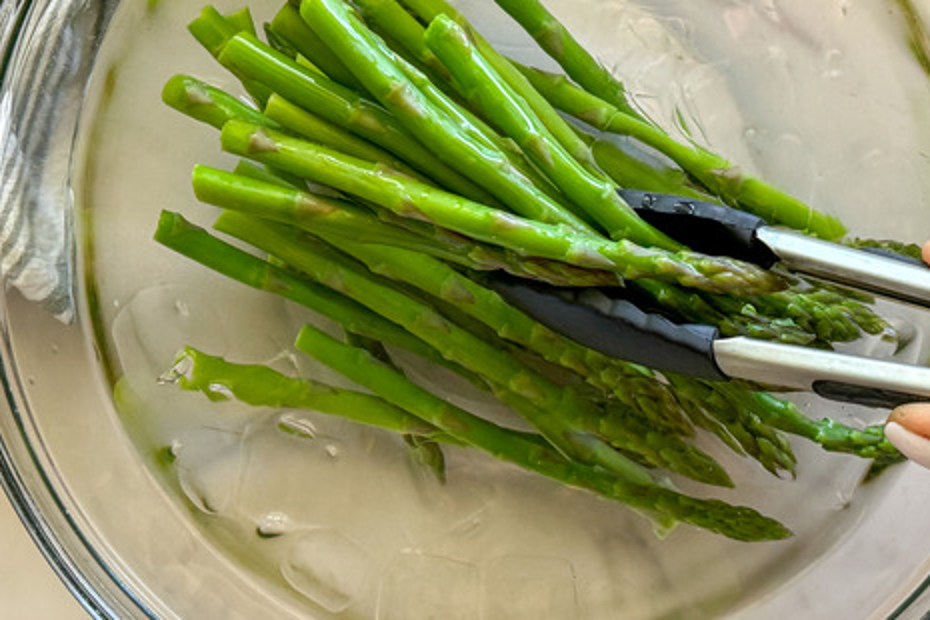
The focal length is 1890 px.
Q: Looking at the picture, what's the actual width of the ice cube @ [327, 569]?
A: 19 millimetres
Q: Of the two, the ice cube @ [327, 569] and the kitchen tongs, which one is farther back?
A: the ice cube
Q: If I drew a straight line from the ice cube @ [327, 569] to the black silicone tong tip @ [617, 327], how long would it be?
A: 120 millimetres
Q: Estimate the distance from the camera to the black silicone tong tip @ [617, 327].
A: 407 millimetres
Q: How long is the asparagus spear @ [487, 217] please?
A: 122 millimetres
